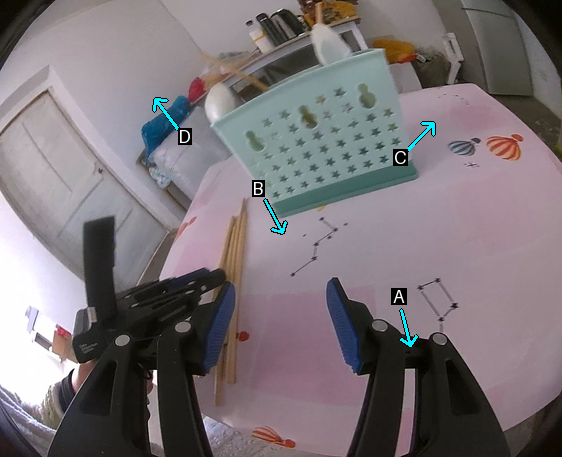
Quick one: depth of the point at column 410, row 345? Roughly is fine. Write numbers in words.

Sixty-four millimetres

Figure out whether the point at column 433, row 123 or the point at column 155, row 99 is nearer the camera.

The point at column 433, row 123

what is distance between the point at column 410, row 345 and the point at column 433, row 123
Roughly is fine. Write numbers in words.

Three hundred thirty-nine millimetres

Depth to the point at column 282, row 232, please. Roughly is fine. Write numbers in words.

Two hundred fifty-six millimetres

